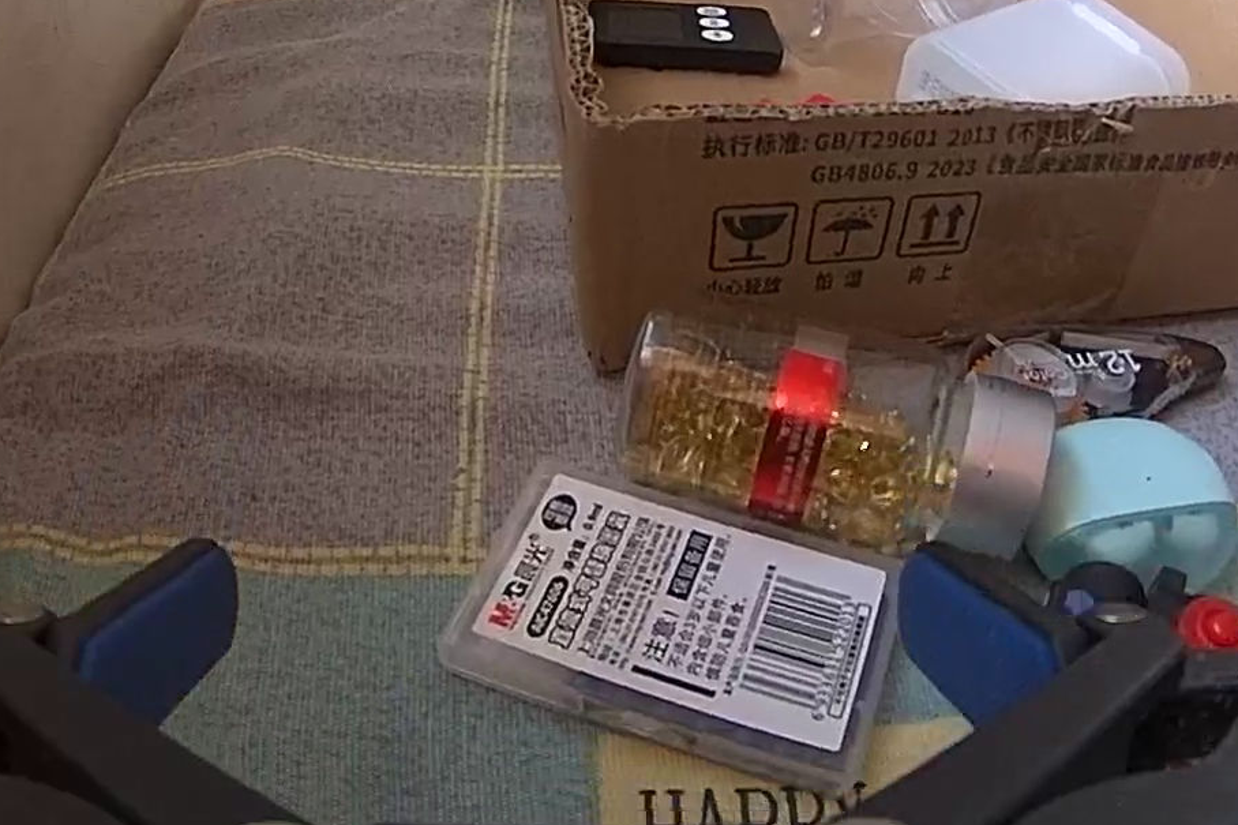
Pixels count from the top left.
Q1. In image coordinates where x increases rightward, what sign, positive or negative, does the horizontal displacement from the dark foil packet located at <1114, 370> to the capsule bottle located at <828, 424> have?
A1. Negative.

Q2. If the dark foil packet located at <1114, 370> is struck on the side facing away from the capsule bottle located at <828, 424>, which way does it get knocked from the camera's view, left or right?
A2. Left.

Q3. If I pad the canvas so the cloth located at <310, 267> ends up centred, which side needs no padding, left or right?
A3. Right.

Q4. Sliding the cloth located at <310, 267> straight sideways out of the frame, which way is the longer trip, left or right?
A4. Right.

